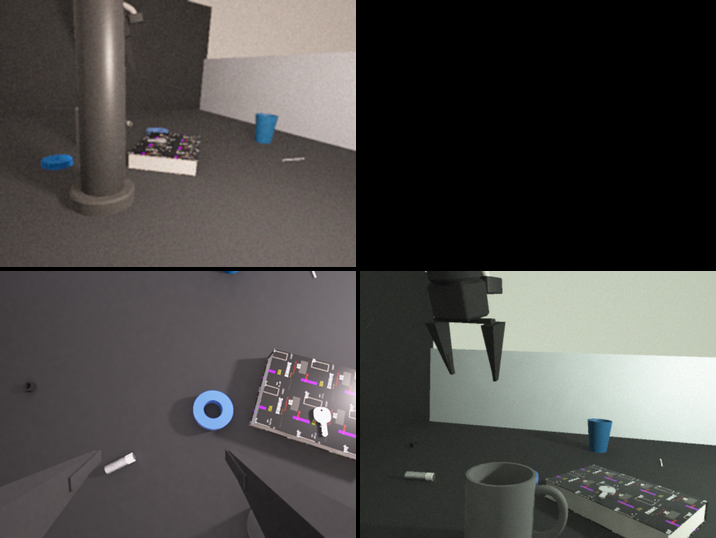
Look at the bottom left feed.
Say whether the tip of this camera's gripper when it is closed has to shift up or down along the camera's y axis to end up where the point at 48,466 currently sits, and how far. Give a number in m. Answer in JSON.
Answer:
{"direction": "down", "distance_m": 0.076}

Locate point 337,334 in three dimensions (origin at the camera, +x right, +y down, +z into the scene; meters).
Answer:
(0.299, -0.133, 0.339)

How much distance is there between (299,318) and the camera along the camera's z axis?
0.35 meters

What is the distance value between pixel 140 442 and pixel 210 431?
0.411 feet

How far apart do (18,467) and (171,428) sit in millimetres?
285

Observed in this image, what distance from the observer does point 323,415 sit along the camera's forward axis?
0.27 meters

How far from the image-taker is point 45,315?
1.333 feet

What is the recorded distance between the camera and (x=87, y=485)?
30.7 cm

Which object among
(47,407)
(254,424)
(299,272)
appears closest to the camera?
(254,424)

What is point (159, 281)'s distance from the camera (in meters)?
0.40

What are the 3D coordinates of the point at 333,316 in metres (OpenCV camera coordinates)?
(0.301, -0.170, 0.348)

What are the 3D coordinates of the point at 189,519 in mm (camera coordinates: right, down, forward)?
(17, 180, 281)

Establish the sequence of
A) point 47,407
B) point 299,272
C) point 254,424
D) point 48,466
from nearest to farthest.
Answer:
1. point 254,424
2. point 48,466
3. point 47,407
4. point 299,272

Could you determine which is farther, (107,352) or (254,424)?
(107,352)

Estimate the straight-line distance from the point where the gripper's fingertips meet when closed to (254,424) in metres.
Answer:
0.22

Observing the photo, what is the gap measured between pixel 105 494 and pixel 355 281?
2.055ft

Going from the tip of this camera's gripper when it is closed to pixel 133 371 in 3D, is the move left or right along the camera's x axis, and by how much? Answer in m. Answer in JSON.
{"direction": "left", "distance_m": 0.078}

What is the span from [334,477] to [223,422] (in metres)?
0.19

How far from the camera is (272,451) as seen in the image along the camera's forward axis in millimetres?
296

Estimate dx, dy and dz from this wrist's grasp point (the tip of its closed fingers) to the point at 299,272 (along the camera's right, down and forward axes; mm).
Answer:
(265, -313, 257)

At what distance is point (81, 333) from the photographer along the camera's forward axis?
38.6cm

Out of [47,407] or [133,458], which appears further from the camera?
[47,407]

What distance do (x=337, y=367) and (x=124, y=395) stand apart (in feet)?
1.20

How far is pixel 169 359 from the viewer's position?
0.35 meters

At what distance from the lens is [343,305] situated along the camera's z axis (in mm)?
353

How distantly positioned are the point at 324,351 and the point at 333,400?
0.11 metres
